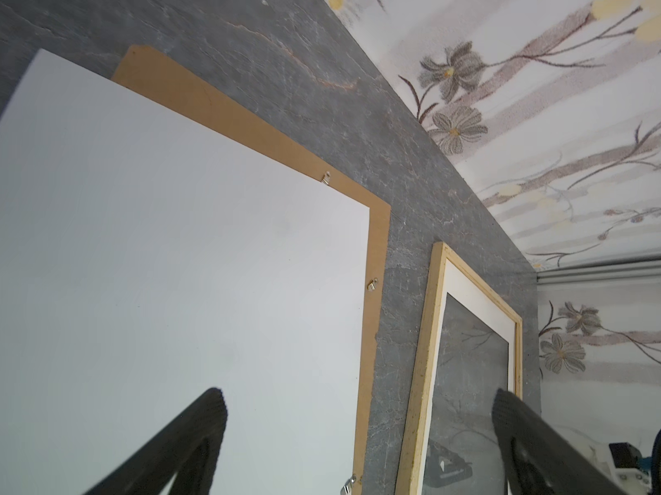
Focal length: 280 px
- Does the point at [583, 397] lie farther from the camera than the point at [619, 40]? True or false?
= True
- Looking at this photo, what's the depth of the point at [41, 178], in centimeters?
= 19.1
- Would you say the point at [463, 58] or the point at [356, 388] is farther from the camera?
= point at [463, 58]
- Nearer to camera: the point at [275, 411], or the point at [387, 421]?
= point at [275, 411]
